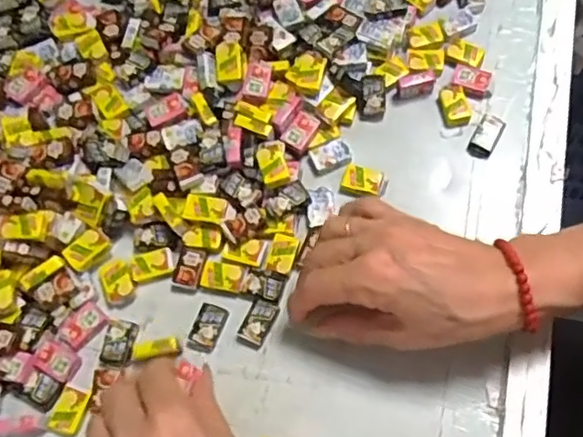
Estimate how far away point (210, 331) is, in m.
0.374
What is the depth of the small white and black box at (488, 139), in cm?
41.4
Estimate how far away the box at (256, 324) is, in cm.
37.8
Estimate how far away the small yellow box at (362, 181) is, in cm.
40.3
